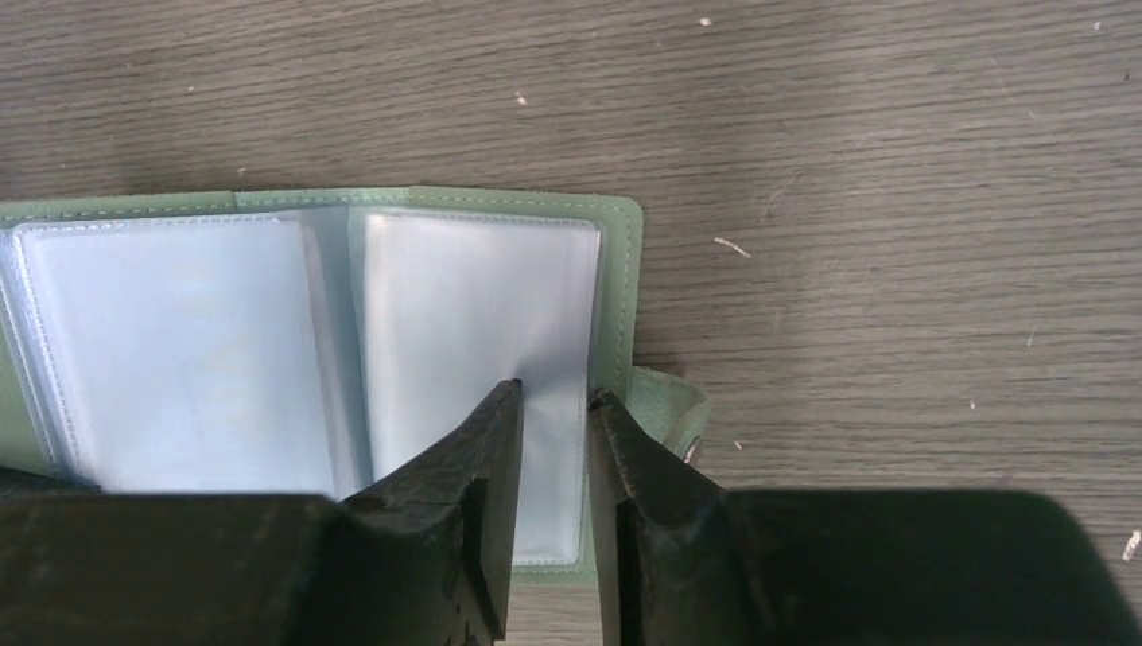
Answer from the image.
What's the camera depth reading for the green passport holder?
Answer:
Approximately 15.1 cm
